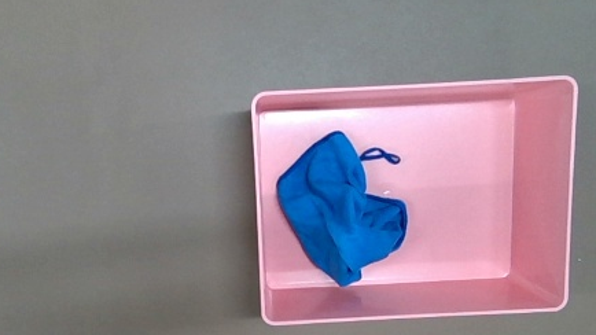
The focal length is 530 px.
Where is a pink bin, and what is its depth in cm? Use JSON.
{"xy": [481, 180], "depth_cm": 63.0}
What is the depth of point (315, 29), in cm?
60.5
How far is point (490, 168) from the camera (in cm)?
62.7
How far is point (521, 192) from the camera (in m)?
0.614
